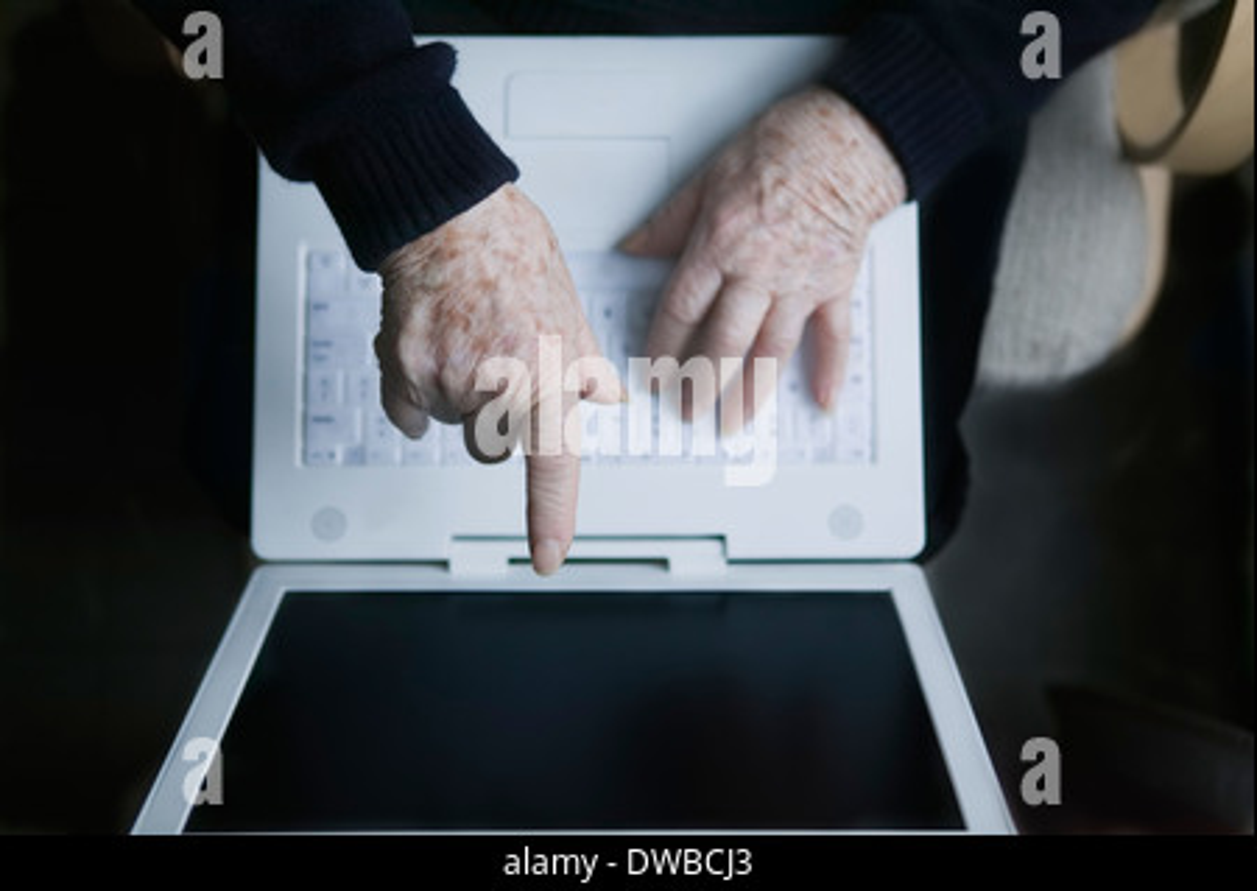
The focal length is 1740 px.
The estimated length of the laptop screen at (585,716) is 11.8in.
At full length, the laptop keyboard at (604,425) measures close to 10.4in.
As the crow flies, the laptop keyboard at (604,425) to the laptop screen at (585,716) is 5.4in.
